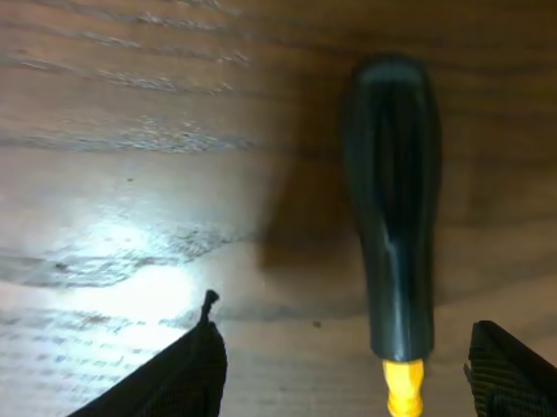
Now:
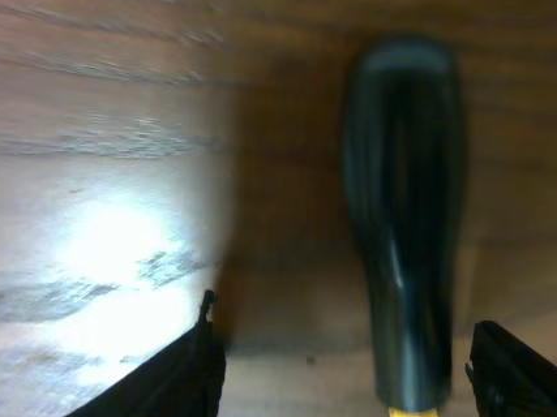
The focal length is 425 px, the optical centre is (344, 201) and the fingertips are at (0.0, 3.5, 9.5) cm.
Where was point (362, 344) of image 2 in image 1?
[361, 308]
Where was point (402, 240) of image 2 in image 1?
[390, 221]
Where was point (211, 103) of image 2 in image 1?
[239, 109]
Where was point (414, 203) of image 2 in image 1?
[397, 186]
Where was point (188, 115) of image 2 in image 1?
[221, 118]
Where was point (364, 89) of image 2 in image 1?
[359, 98]
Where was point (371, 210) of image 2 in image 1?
[365, 197]
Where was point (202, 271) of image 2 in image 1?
[229, 245]
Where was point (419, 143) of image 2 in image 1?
[400, 140]
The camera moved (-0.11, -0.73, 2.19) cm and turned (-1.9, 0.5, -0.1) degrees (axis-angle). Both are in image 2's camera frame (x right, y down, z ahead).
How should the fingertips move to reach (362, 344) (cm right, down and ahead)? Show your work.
Same point in image 1: (361, 308)
Lens distortion: small
Without the rotation = (361, 308) rotated by (1.9, -0.5, 0.1) degrees = (357, 293)
Parallax in y = 293 - 344 = -51 px
Pixels from centre = 293 - 201 = 92 px
Depth = (focal length * move down - pixels from centre * move ahead) / parallax = (425 * (-0.73) - 92 * 2.19) / (-51) = (-310.25 - 201.48) / (-51) = -511.73 / (-51) = 10.0 cm
Right of the camera = (x - centre x) * depth / focal length = (362 - 344) * 10.0 / 425 = 0.4 cm
Down from the camera = (y - centre y) * depth / focal length = (344 - 201) * 10.0 / 425 = 3.4 cm
Offset = (right, down, depth) - fingertips = (0.4, 3.4, 10.0) - (0.0, 3.5, 9.5) = (0.4, -0.1, 0.5) cm
Is that point where the fingertips would close? maybe
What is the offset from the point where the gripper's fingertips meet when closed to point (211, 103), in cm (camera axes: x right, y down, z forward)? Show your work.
Same point in image 1: (239, 109)
Lens distortion: small
Without the rotation = (239, 109) rotated by (1.9, -0.5, 0.1) degrees = (234, 94)
Parallax in x = 234 - 211 = 23 px
Pixels from centre = 234 - 344 = -110 px
Depth = (focal length * move right - pixels from centre * move ahead) / parallax = (425 * (-0.11) - (-110) * 2.19) / 23 = (-46.75 - (-240.9)) / 23 = 194.15 / 23 = 8.4 cm
Right of the camera = (x - centre x) * depth / focal length = (211 - 344) * 8.4 / 425 = -2.6 cm
Down from the camera = (y - centre y) * depth / focal length = (103 - 201) * 8.4 / 425 = -1.9 cm
Offset = (right, down, depth) - fingertips = (-2.6, -1.9, 8.4) - (0.0, 3.5, 9.5) = (-2.6, -5.4, -1.1) cm
Is that point where the fingertips would close? no
